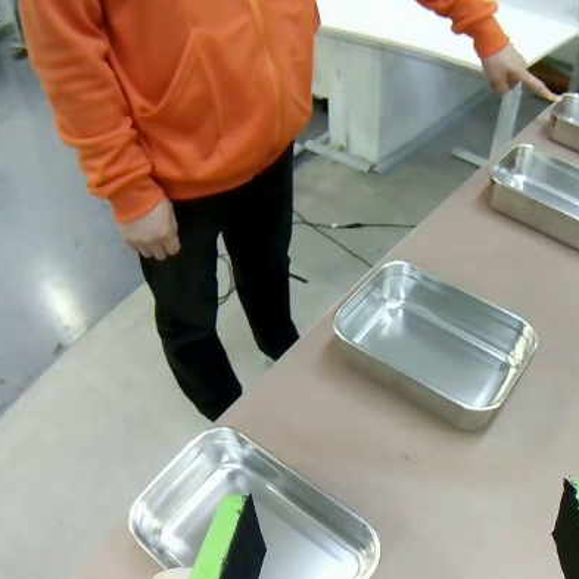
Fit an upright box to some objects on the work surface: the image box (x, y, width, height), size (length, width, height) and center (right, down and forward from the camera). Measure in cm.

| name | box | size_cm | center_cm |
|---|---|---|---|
| rectangular metal tray | [334, 262, 204, 168] | [18.5, 13.6, 5.2] | [14.0, 5.5, 51.7] |

